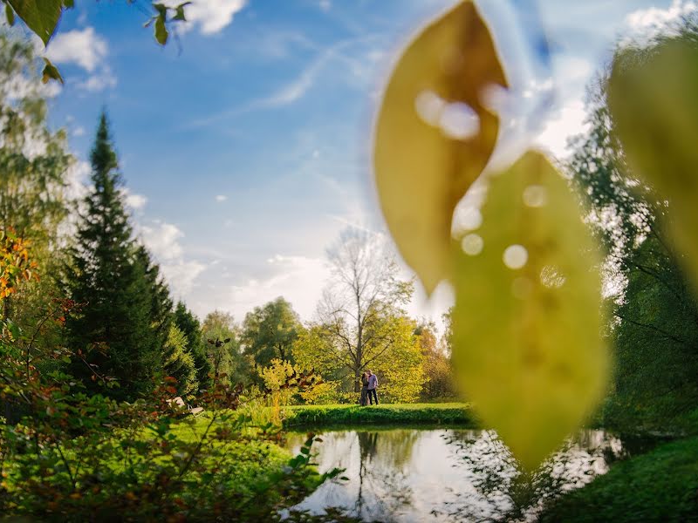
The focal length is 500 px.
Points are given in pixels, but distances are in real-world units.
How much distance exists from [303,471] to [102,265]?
911cm

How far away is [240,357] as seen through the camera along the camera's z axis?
17107 millimetres

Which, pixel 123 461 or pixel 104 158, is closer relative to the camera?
pixel 123 461

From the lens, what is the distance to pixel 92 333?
913 cm

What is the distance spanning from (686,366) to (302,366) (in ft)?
27.2

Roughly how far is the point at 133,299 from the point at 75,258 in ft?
5.77

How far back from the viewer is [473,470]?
576cm

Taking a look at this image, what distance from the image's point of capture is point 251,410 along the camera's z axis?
20.3 feet

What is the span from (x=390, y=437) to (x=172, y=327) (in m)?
7.01

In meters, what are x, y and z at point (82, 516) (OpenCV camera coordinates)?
(-1.31, 1.25, 2.50)

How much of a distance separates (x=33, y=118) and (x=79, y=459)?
10013 millimetres

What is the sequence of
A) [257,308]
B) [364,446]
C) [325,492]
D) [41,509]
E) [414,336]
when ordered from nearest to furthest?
[414,336] < [41,509] < [325,492] < [364,446] < [257,308]

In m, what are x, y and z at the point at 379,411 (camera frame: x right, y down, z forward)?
(0.66, 3.28, 10.90)

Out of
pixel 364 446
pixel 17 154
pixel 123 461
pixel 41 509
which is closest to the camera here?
pixel 41 509

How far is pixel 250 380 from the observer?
50.8 ft

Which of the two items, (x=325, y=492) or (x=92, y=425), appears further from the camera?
(x=325, y=492)

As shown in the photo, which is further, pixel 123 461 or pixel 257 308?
pixel 257 308

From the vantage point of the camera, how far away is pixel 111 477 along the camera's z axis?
247 cm

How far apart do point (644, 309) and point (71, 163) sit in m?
11.8

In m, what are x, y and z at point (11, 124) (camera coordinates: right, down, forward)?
(-6.52, -2.66, 9.88)

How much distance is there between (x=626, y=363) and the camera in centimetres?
460

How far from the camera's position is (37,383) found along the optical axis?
2.57 m

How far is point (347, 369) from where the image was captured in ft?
44.3
